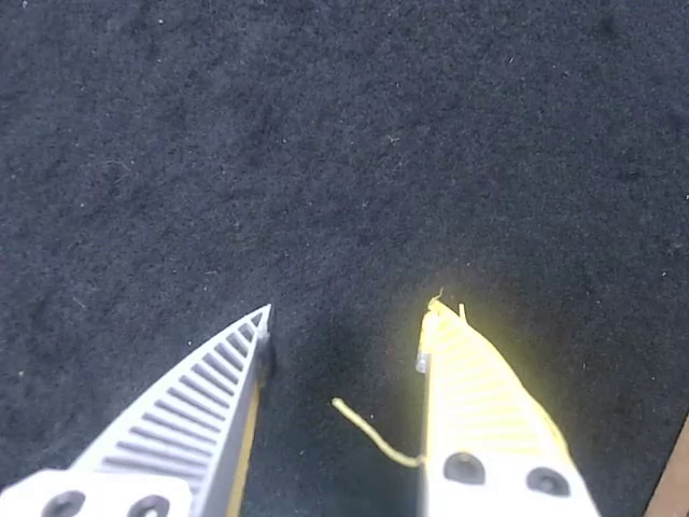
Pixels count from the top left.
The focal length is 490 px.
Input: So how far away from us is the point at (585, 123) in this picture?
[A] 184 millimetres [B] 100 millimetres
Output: A
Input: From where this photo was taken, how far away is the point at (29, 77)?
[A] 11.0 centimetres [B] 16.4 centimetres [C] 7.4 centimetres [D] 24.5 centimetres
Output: B
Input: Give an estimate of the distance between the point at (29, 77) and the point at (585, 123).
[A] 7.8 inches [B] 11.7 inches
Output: A
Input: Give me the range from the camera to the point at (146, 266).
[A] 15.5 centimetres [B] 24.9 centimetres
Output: A
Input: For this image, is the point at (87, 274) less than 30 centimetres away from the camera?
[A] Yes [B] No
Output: A
